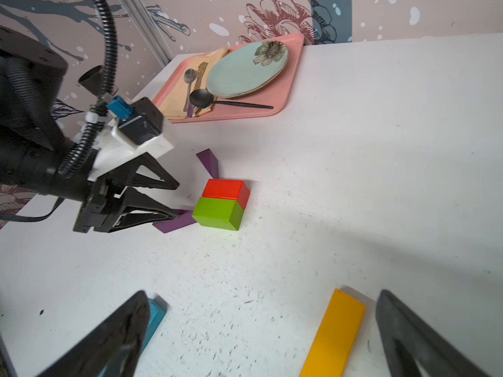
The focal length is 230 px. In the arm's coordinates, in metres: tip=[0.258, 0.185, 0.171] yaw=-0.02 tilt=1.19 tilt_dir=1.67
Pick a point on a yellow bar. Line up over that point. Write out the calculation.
Yellow bar: pixel (333, 344)
Spot straight below the gripper: (311, 344)
Offset right in the picture ~ 0.019 m
Offset up in the picture ~ -0.001 m
Picture right, in the arm's axes = (cos(yaw), sin(yaw)) = (cos(-0.02), sin(-0.02)) = (1.000, -0.020)
Picture up, in the arm's axes = (-sin(yaw), cos(yaw)) = (0.020, 1.000)
Move = offset right * picture right + offset up * picture up = 0.019 * (1.000, -0.020) + (-0.001) * (0.020, 1.000) = (0.019, -0.001) m
Target = tip + move = (0.258, 0.185) + (0.019, -0.001) = (0.277, 0.184) m
Length of the move = sqrt(0.019**2 + (-0.001)**2) = 0.019 m
Lined up to begin with (within 0.02 m)? 0.019 < 0.02, so yes
